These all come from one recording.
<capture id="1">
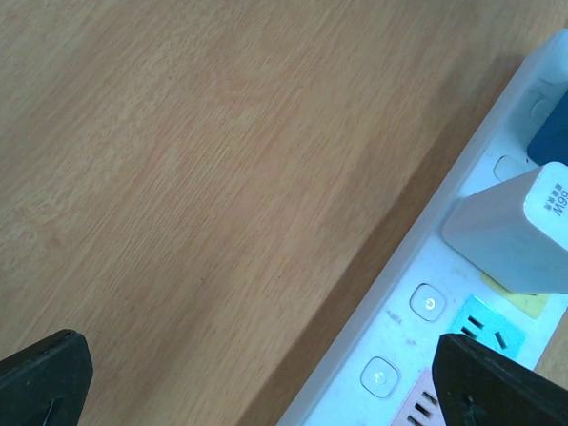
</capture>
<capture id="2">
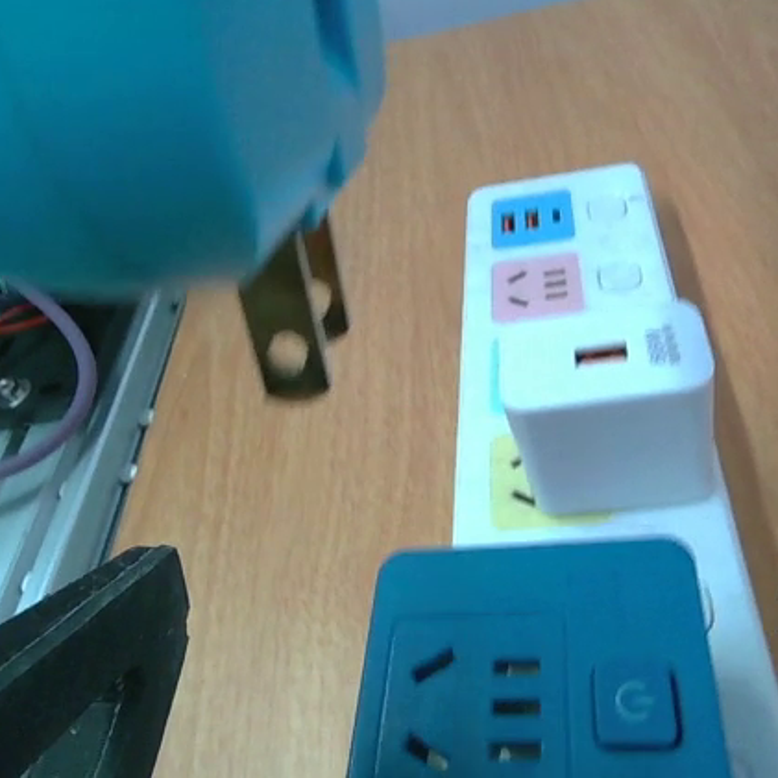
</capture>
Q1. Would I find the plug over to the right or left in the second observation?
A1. right

